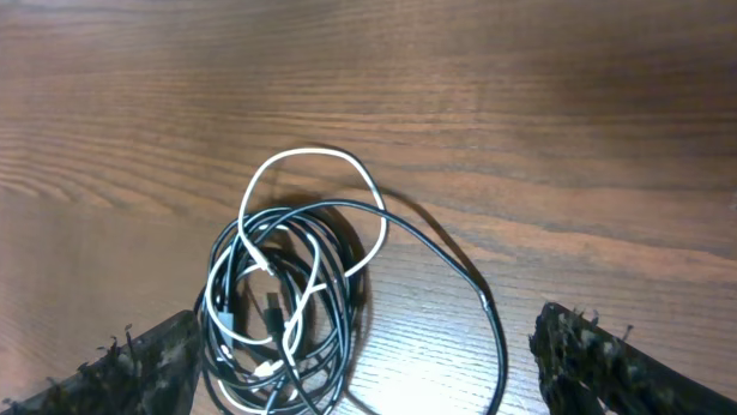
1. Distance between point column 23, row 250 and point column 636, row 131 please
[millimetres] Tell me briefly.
Best guess: 602 mm.
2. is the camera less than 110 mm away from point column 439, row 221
no
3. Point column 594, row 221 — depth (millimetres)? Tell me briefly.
About 218 mm from the camera.
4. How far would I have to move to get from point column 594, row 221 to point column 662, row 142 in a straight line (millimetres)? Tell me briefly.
Somewhere around 53 mm.
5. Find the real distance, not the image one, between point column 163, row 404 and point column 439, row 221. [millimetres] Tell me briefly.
Around 198 mm.
